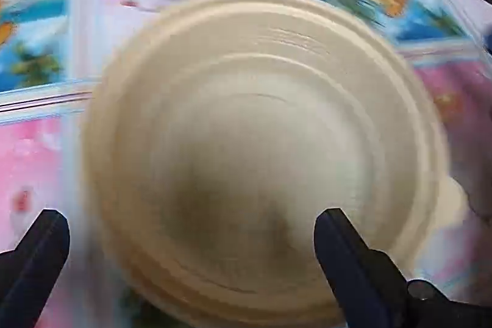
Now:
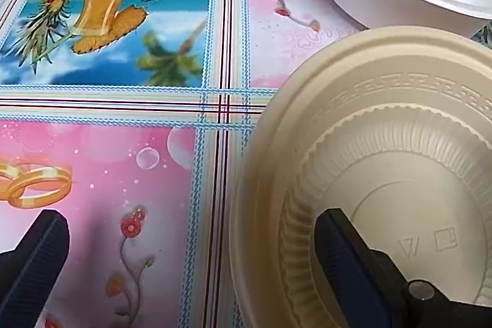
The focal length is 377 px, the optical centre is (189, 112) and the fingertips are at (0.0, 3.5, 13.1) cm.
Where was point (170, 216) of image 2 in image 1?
[49, 190]
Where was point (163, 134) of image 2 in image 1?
[35, 126]
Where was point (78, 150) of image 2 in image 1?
out of view
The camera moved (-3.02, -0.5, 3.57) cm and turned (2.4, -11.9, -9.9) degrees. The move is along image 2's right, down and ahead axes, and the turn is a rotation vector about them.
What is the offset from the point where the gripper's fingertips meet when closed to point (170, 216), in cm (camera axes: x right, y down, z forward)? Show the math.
Same point in image 1: (49, 190)
Lens distortion: too large to triangulate
Estimated depth ≈ 14.4 cm
Right of the camera = (x - centre x) * depth / focal length = (170 - 189) * 14.4 / 377 = -0.7 cm
Down from the camera = (y - centre y) * depth / focal length = (216 - 112) * 14.4 / 377 = 4.0 cm
From the fingertips = (right, down, depth) - fingertips = (-0.7, 4.0, 14.4) - (0.0, 3.5, 13.1) = (-0.7, 0.5, 1.3) cm
Between the fingers? maybe
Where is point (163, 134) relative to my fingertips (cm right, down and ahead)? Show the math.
Same point in image 1: (35, 126)
Lens distortion: too large to triangulate
Estimated depth ≈ 16.5 cm
Right of the camera = (x - centre x) * depth / focal length = (163 - 189) * 16.5 / 377 = -1.1 cm
Down from the camera = (y - centre y) * depth / focal length = (134 - 112) * 16.5 / 377 = 1.0 cm
From the fingertips = (right, down, depth) - fingertips = (-1.1, 1.0, 16.5) - (0.0, 3.5, 13.1) = (-1.1, -2.5, 3.4) cm
Between the fingers? no
